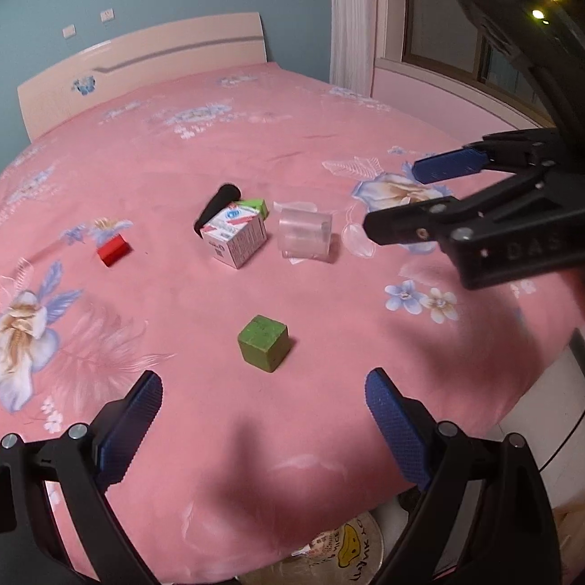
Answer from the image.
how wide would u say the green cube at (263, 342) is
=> 39 millimeters
